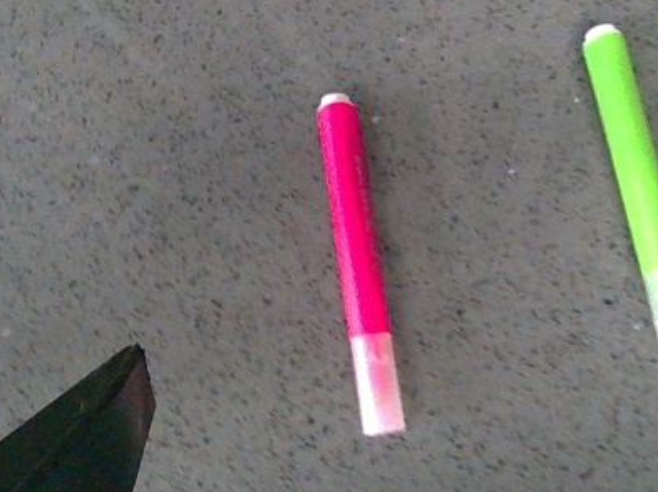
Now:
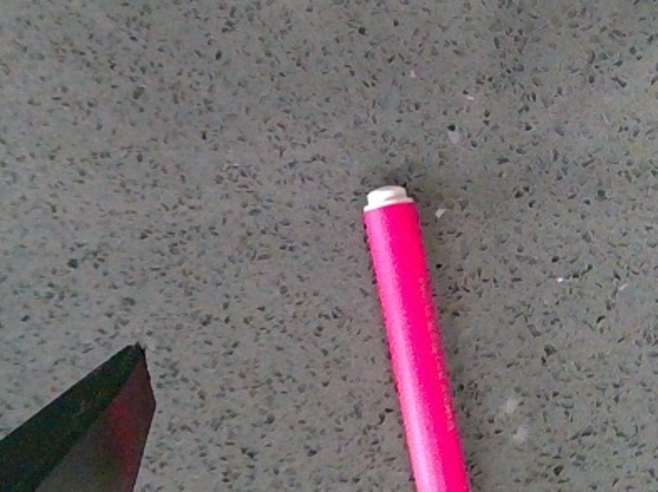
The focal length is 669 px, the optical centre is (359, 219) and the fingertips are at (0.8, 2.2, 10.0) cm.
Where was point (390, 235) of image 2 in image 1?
[334, 124]
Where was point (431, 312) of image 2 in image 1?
[363, 183]
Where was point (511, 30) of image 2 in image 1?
out of view
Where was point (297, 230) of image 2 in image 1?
[268, 133]
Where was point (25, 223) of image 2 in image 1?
[61, 131]
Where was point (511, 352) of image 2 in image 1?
[425, 221]
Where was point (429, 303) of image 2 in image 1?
[362, 177]
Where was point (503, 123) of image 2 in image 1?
[424, 56]
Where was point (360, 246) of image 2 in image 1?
[314, 144]
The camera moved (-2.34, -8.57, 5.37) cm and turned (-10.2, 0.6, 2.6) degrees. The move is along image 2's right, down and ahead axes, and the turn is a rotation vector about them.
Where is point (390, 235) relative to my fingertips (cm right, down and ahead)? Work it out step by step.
Same point in image 1: (334, 124)
Lens distortion: small
Corrected for the turn = (334, 124) rotated by (10.2, -0.6, -2.6) degrees = (318, -1)
Disparity in y = -1 - 235 = -236 px
Pixels from centre = -1 - 219 = -220 px
Depth = (focal length · move down - pixels from centre · move ahead) / disparity = (669 · (-8.57) - (-220) · 5.37) / (-236) = (-5733.33 - (-1181.4)) / (-236) = -4551.93 / (-236) = 19.3 cm
Right of the camera = (x - centre x) · depth / focal length = (390 - 359) · 19.3 / 669 = 0.9 cm
Down from the camera = (y - centre y) · depth / focal length = (235 - 219) · 19.3 / 669 = 0.5 cm
From the fingertips = (right, down, depth) - fingertips = (0.9, 0.5, 19.3) - (0.8, 2.2, 10.0) = (0.1, -1.7, 9.3) cm
Would the fingertips close on that exact spot? no
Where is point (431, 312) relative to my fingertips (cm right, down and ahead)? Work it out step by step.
Same point in image 1: (363, 183)
Lens distortion: small
Corrected for the turn = (363, 183) rotated by (10.2, -0.6, -2.6) degrees = (352, 61)
Disparity in y = 61 - 312 = -251 px
Pixels from centre = 61 - 219 = -158 px
Depth = (focal length · move down - pixels from centre · move ahead) / disparity = (669 · (-8.57) - (-158) · 5.37) / (-251) = (-5733.33 - (-848.46)) / (-251) = -4884.87 / (-251) = 19.5 cm
Right of the camera = (x - centre x) · depth / focal length = (431 - 359) · 19.5 / 669 = 2.1 cm
Down from the camera = (y - centre y) · depth / focal length = (312 - 219) · 19.5 / 669 = 2.7 cm
From the fingertips = (right, down, depth) - fingertips = (2.1, 2.7, 19.5) - (0.8, 2.2, 10.0) = (1.3, 0.5, 9.5) cm
Would the fingertips close on that exact spot? no
